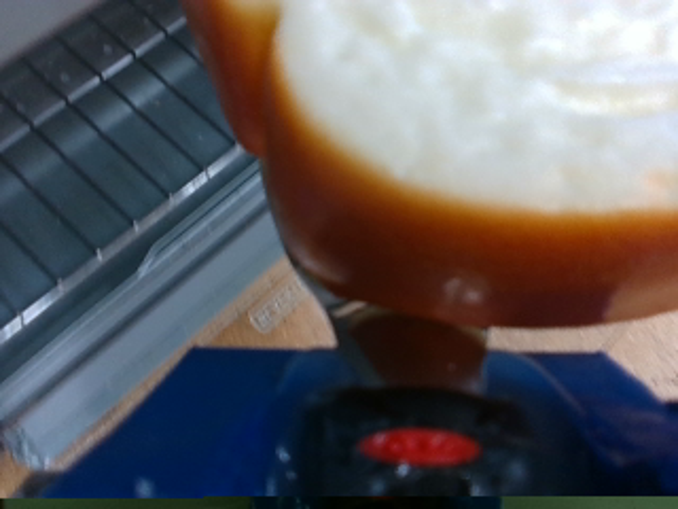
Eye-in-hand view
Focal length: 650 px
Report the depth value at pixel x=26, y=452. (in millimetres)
Roughly 283 mm from the viewpoint.
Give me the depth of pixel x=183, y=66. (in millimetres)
I'd say 281 mm.
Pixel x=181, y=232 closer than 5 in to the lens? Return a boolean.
False
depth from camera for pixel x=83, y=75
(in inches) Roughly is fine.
Maybe 11 in.
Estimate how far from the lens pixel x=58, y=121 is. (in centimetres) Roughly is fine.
Its depth is about 27 cm.
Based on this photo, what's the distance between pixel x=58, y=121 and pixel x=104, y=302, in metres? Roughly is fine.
Looks like 0.08 m.
